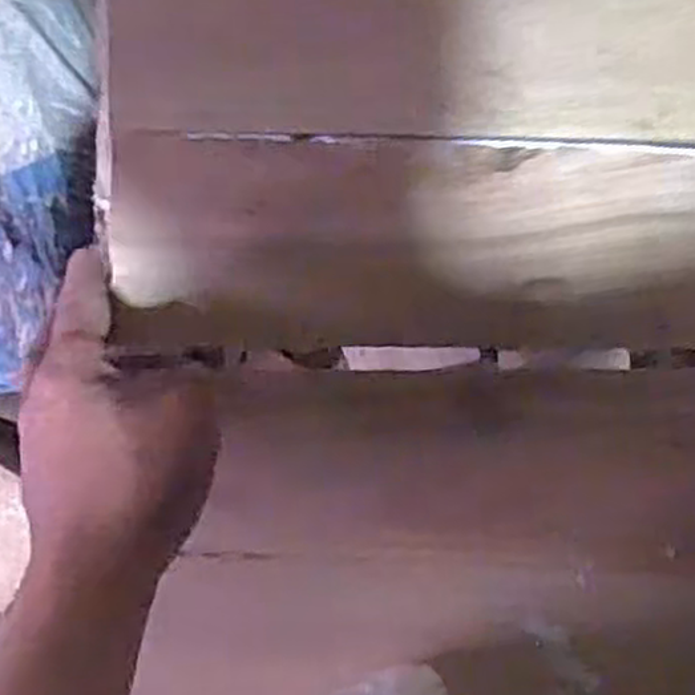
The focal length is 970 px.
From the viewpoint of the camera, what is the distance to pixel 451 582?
499mm

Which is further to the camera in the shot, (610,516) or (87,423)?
(610,516)

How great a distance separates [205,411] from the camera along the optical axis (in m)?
0.406

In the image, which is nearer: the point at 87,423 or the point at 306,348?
the point at 87,423

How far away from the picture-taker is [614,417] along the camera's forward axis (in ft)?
1.644

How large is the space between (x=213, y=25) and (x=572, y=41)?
0.605 ft

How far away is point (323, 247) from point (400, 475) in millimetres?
124

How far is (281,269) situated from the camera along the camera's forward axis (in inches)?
19.80

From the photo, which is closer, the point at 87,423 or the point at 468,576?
the point at 87,423

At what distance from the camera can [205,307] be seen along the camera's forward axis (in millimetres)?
496

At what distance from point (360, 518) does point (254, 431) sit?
0.071m

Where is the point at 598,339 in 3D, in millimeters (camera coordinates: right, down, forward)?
(133, -4, 503)

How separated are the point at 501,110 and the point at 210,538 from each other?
0.263m

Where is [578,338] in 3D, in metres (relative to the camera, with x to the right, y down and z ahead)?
(0.122, -0.005, 0.503)

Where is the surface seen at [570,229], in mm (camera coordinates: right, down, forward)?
(117, -62, 500)

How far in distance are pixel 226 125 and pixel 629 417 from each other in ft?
0.838

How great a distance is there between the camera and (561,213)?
1.635 ft

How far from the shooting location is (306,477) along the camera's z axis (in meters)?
0.505

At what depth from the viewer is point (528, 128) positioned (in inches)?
19.66

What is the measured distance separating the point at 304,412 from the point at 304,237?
0.090 metres

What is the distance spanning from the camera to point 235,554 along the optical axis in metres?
0.494
